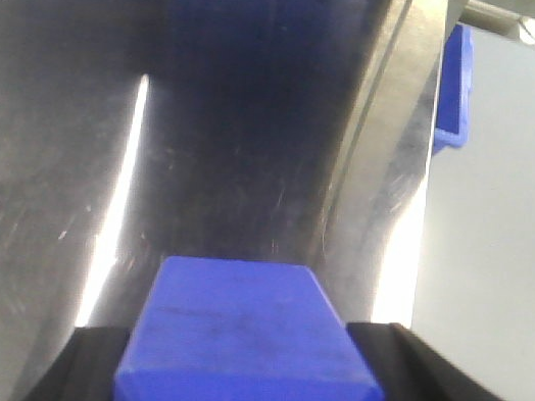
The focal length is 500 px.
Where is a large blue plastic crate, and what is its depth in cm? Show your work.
Pixel: (245, 384)
Endpoints: (117, 370), (369, 370)
Span in pixels = 369 - 117 = 252 px
Actual span ≈ 3.9 cm
Distance = focal length * actual span / span in pixels = 500 * 3.9 / 252 = 7.7 cm
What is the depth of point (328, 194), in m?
0.351
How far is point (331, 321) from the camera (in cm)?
9.7
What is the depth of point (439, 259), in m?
1.125
